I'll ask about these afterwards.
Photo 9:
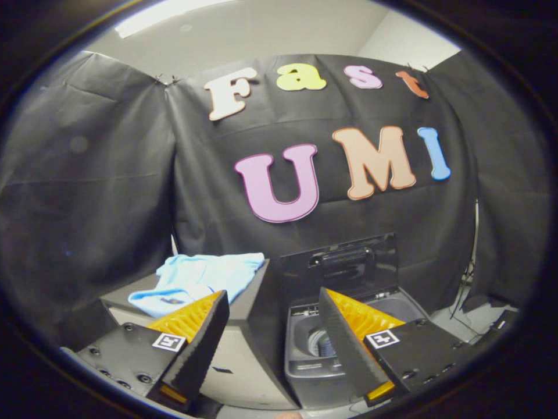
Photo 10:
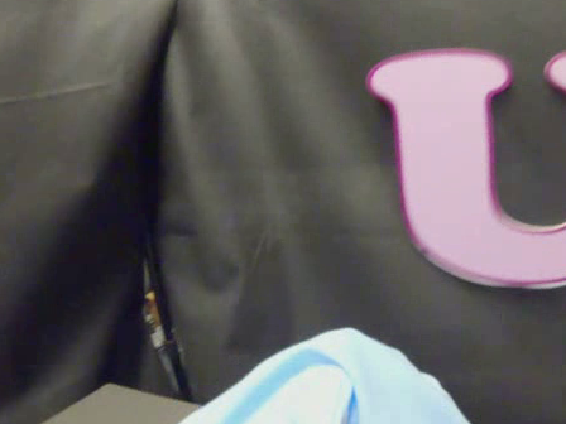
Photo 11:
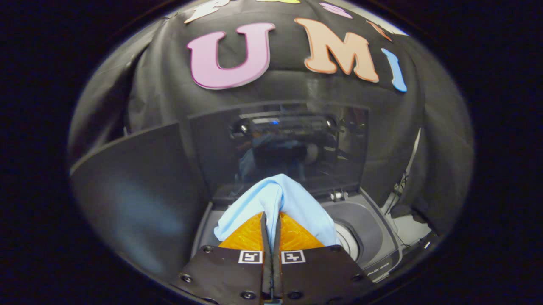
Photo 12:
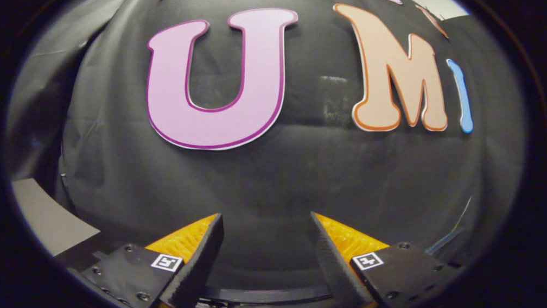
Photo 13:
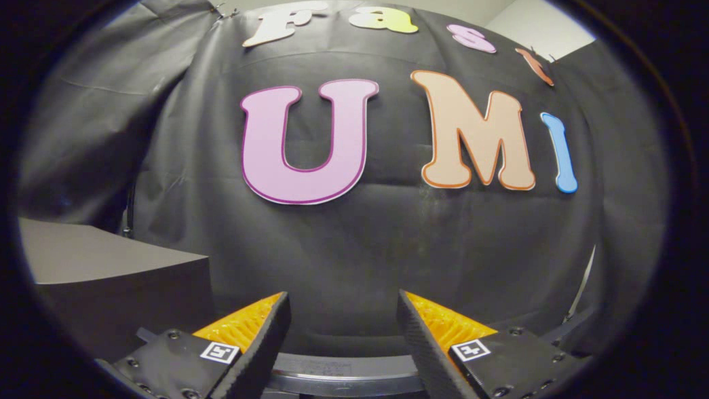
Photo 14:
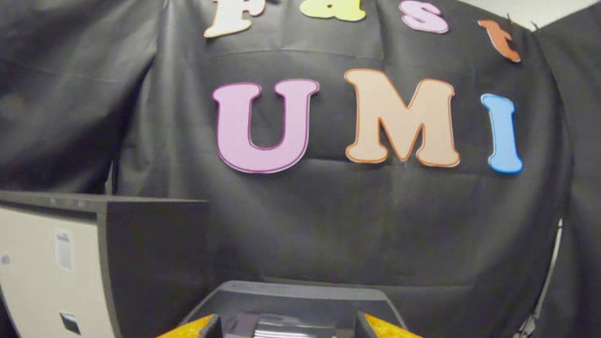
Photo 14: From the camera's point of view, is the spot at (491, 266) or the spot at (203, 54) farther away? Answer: the spot at (203, 54)
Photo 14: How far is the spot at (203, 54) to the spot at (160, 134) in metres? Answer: 0.331 m
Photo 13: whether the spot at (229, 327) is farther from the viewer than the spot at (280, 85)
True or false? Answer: false
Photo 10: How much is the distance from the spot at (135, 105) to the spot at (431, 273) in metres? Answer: 0.382 m
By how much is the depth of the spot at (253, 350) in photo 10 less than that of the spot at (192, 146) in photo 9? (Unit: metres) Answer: 0.268 m
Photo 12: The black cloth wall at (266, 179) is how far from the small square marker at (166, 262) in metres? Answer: 0.217 m
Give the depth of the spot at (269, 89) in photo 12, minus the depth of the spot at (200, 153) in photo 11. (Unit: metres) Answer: -0.219 m
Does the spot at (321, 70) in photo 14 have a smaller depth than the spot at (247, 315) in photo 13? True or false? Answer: false
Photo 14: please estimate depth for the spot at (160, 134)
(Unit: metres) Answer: 0.725 m
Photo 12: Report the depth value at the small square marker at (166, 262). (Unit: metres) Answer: 0.059 m
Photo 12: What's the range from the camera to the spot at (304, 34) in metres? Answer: 0.229 m
